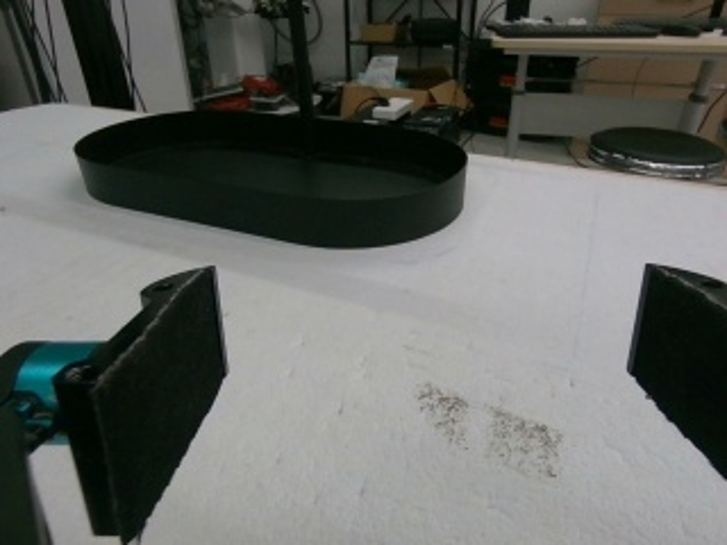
camera proximity the tray @ (269, 171) vs the point at (266, 387) = The point at (266, 387).
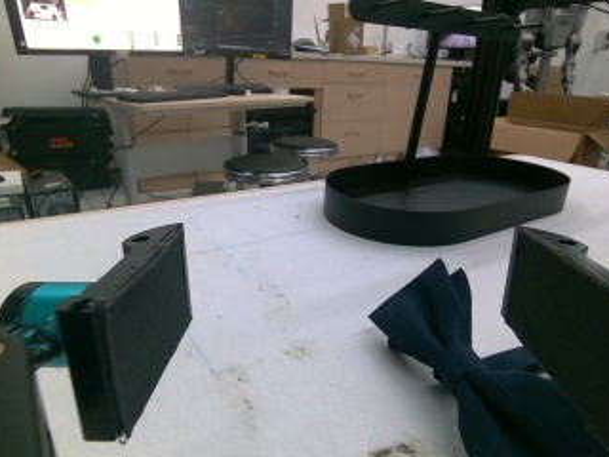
camera proximity the point at (594, 82) vs the point at (499, 317) = The point at (499, 317).
